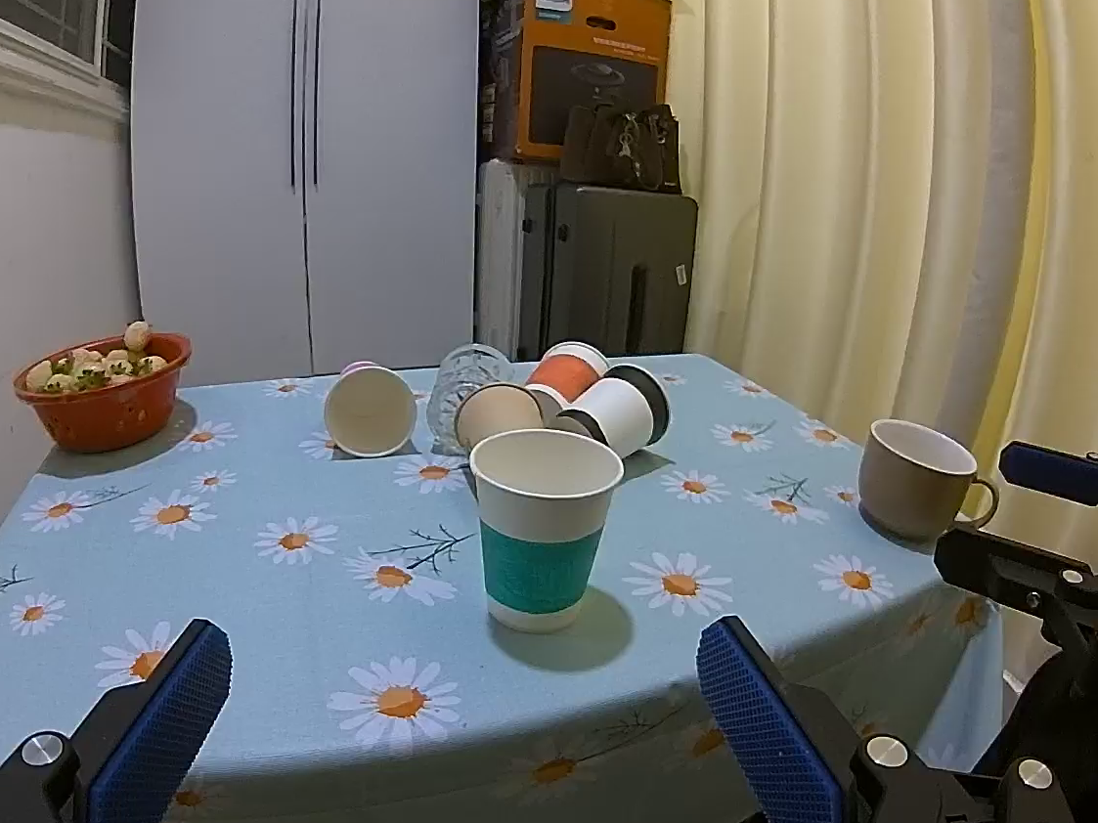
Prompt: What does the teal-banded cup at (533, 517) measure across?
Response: 6.1 centimetres

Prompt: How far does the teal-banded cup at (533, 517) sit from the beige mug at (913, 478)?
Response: 30.9 centimetres

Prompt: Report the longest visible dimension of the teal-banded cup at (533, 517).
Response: 10.6 centimetres

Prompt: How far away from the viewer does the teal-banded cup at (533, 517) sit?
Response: 27.3 centimetres

